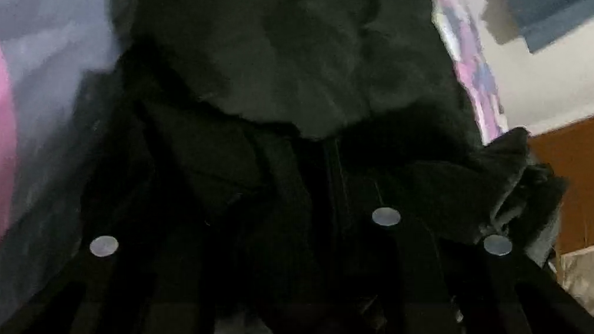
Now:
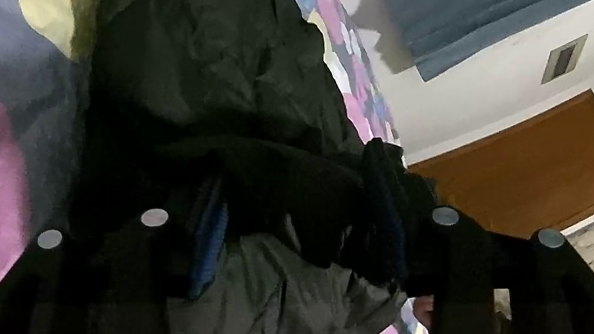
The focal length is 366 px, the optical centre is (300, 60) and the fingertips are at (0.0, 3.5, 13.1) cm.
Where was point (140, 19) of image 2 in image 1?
out of view
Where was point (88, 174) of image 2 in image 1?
[118, 140]
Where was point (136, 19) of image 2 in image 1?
out of view
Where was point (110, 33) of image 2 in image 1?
out of view
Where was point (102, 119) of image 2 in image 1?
[147, 63]
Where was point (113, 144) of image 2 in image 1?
[160, 98]
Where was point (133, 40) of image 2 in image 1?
out of view
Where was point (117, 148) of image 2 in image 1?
[165, 105]
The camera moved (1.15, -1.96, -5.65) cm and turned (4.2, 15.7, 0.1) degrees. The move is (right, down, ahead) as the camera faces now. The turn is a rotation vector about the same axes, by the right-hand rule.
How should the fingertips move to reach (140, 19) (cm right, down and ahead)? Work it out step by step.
Same point in image 1: out of view, so can't triangulate
Depth by eye ≈ 16.9 cm
Right of the camera ≈ -8.0 cm
Down from the camera ≈ -2.0 cm
From the fingertips = (right, down, depth) − fingertips = (-8.0, -2.0, 16.9) − (0.0, 3.5, 13.1) = (-8.0, -5.5, 3.8) cm
Between the fingers? no
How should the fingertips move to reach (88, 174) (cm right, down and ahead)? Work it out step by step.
Same point in image 1: (118, 140)
Lens distortion: too large to triangulate
Depth by eye ≈ 13.9 cm
Right of the camera ≈ -9.6 cm
Down from the camera ≈ 5.2 cm
From the fingertips = (right, down, depth) − fingertips = (-9.6, 5.2, 13.9) − (0.0, 3.5, 13.1) = (-9.6, 1.7, 0.8) cm
Between the fingers? no
